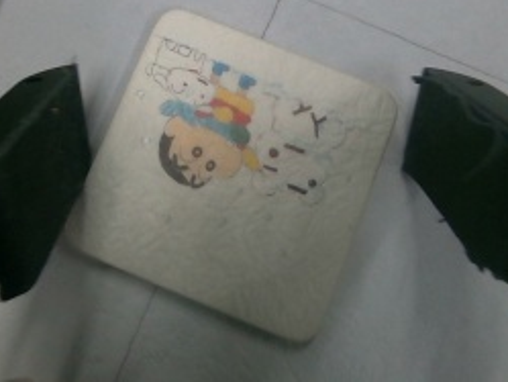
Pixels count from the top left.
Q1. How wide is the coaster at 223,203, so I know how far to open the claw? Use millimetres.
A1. 56 millimetres

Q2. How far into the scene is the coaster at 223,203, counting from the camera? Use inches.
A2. 3.7 inches

